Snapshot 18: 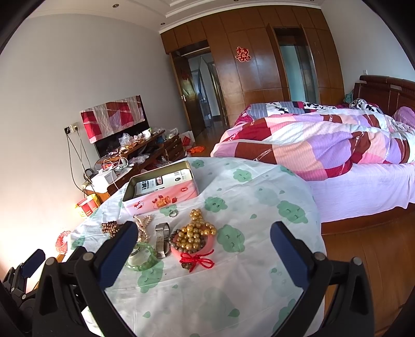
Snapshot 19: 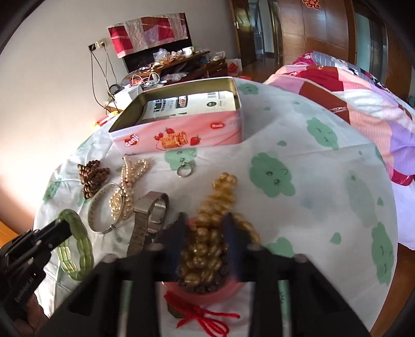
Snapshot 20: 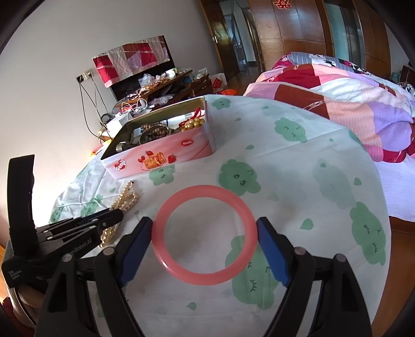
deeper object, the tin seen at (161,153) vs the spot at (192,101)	the spot at (192,101)
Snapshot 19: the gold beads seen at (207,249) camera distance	0.1 metres
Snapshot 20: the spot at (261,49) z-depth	2.0 metres
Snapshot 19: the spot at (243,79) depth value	0.3 metres
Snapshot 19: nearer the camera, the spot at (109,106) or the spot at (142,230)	the spot at (142,230)
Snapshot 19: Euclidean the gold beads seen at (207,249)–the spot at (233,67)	2.7 metres
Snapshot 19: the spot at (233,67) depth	2.1 metres
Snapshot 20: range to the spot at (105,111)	1.2 metres
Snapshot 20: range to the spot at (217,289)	0.1 metres
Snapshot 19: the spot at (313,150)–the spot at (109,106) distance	1.5 metres
